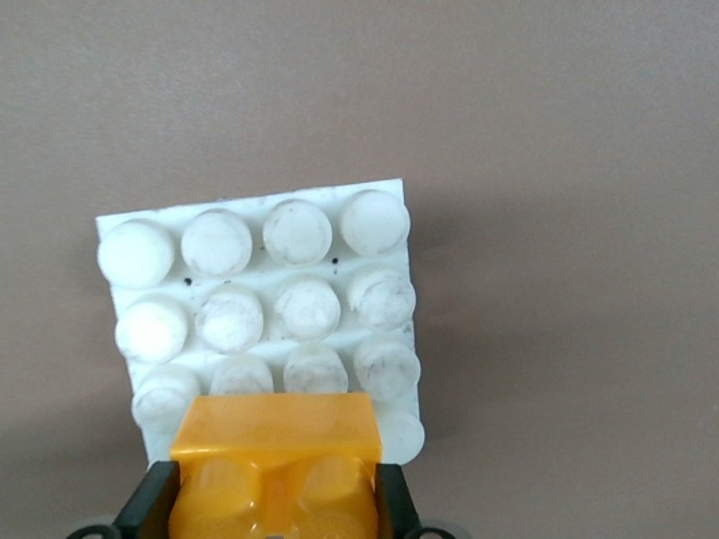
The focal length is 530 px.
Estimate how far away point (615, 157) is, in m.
0.24
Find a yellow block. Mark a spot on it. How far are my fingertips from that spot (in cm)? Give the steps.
Where the fingertips would meet: pixel (276, 489), depth ≈ 16.4 cm
Yellow block: pixel (269, 481), depth ≈ 15.1 cm
Forward = object depth - fingertip depth = 15.1 - 16.4 = -1.3 cm
Right of the fingertips ≈ -0.1 cm
Down from the fingertips ≈ -0.7 cm
Total distance = √(forward² + right² + down²) = √((-1.3)² + (-0.1)² + (-0.7)²) = 1.5 cm
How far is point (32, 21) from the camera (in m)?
0.20
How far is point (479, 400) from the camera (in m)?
0.26
